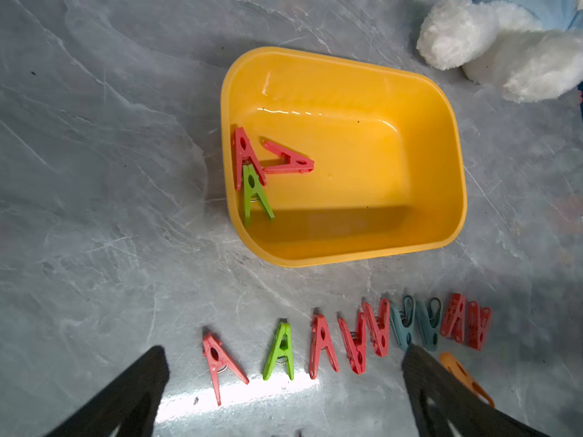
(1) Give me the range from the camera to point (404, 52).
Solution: 344 millimeters
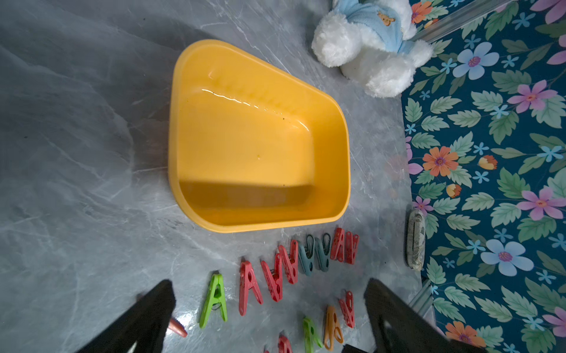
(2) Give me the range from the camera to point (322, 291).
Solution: 335 millimeters
